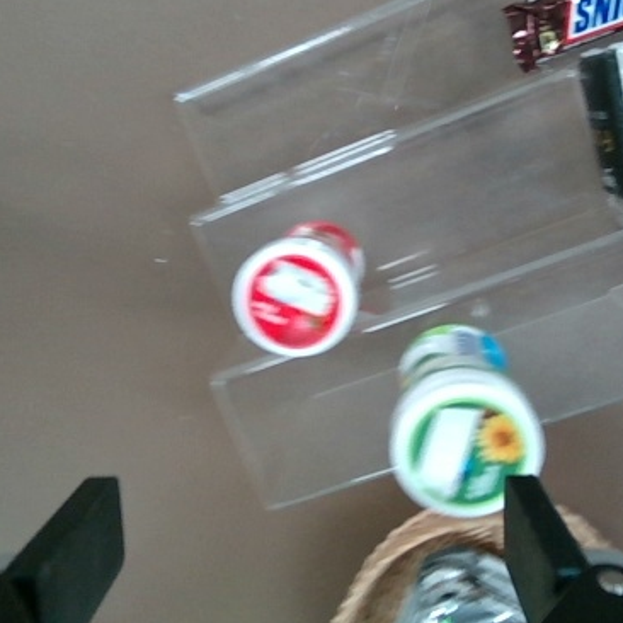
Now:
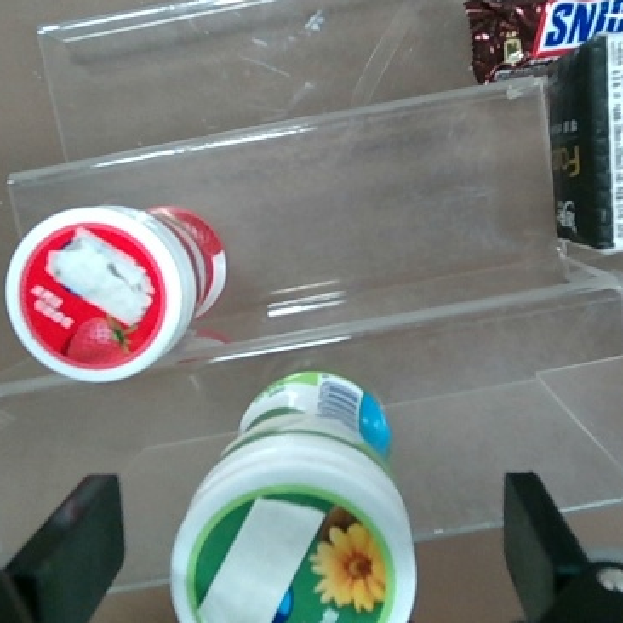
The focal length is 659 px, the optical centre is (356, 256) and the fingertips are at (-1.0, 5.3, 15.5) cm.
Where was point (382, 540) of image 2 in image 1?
[517, 422]
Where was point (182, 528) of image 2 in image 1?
[394, 434]
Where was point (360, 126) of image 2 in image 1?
[440, 135]
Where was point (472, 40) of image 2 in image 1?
[513, 38]
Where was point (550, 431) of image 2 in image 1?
[619, 338]
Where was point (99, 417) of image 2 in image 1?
[305, 376]
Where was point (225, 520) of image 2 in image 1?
[420, 424]
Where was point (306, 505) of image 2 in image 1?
[466, 409]
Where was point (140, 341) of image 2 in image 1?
[329, 325]
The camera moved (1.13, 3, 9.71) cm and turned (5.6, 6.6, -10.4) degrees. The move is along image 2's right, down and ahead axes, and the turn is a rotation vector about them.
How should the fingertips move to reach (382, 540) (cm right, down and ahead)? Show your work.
Match in image 1: (517, 422)
Lens distortion: small
With the camera's turn undone = (517, 422) rotated by (-5.6, -6.6, 10.4) degrees = (404, 508)
Shift in y = 508 − 540 = -32 px
Pixels from centre = 508 − 256 = 252 px
Depth = (focal length × move down − pixels from centre × move ahead) ÷ shift = (659 × 3 − 252 × 9.71) ÷ (-32) = (1977 − 2446.92) ÷ (-32) = -469.92 ÷ (-32) = 14.7 cm
Right of the camera = (x − centre x) × depth ÷ focal length = (382 − 356) × 14.7 ÷ 659 = 0.6 cm
Down from the camera = (y − centre y) × depth ÷ focal length = (540 − 256) × 14.7 ÷ 659 = 6.3 cm
From the fingertips = (right, down, depth) − fingertips = (0.6, 6.3, 14.7) − (-1.0, 5.3, 15.5) = (1.6, 1.0, -0.8) cm
Between the fingers? yes
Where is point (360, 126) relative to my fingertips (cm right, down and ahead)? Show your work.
Match in image 1: (440, 135)
Lens distortion: small
With the camera's turn undone = (440, 135) rotated by (-5.6, -6.6, 10.4) degrees = (378, 211)
Shift in y = 211 − 126 = 85 px
Pixels from centre = 211 − 256 = -45 px
Depth = (focal length × move down − pixels from centre × move ahead) ÷ shift = (659 × 3 − (-45) × 9.71) ÷ 85 = (1977 − (-436.95)) ÷ 85 = 2413.95 ÷ 85 = 28.4 cm
Right of the camera = (x − centre x) × depth ÷ focal length = (360 − 356) × 28.4 ÷ 659 = 0.2 cm
Down from the camera = (y − centre y) × depth ÷ focal length = (126 − 256) × 28.4 ÷ 659 = -5.6 cm
From the fingertips = (right, down, depth) − fingertips = (0.2, -5.6, 28.4) − (-1.0, 5.3, 15.5) = (1.2, -10.9, 12.9) cm
Between the fingers? no
